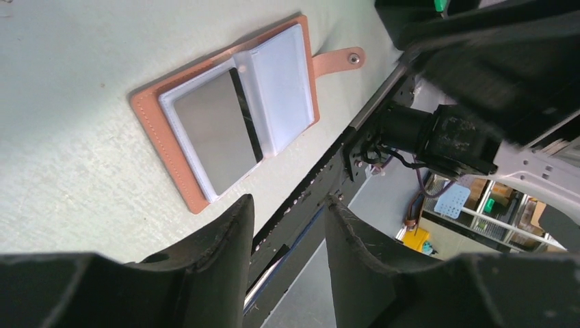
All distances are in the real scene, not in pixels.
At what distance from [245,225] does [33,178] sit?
117 millimetres

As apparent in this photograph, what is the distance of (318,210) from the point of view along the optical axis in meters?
0.391

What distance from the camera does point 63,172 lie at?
154 mm

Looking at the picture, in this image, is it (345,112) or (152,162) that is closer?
(152,162)

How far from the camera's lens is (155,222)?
0.208 meters

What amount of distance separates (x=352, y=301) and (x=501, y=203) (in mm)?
4591

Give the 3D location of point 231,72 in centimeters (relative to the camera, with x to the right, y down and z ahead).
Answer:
(-4.2, -6.5, 20.5)

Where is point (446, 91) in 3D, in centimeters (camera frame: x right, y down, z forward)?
(8.6, -4.1, 16.2)

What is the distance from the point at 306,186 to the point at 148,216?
0.187 meters

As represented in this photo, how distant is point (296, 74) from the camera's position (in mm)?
252

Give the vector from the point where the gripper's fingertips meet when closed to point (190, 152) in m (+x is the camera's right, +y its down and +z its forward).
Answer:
(-0.068, -0.026, 0.051)

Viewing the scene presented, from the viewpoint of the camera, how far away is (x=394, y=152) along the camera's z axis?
0.455 metres

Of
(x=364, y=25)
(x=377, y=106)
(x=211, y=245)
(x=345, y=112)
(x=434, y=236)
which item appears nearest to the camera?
(x=211, y=245)

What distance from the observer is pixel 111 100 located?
0.160 metres

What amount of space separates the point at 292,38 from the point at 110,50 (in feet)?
0.441

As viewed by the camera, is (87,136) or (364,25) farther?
(364,25)

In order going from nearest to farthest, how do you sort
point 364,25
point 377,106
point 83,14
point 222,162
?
point 83,14
point 222,162
point 364,25
point 377,106

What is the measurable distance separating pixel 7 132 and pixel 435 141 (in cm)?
38.9

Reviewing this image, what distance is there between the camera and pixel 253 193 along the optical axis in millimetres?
281

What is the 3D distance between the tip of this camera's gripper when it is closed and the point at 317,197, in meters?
0.231

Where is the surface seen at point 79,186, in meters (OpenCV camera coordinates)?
(-0.118, 0.012, 0.162)

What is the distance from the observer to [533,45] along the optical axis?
0.138 meters

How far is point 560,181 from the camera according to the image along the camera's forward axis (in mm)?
341

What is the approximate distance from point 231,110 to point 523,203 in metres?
4.550

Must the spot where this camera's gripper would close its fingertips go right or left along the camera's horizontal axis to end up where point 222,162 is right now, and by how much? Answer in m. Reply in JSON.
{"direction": "left", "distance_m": 0.051}

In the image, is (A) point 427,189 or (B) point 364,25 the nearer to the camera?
(B) point 364,25

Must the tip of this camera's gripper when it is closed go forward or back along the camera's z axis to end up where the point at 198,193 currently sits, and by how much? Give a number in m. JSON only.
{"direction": "forward", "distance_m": 0.075}
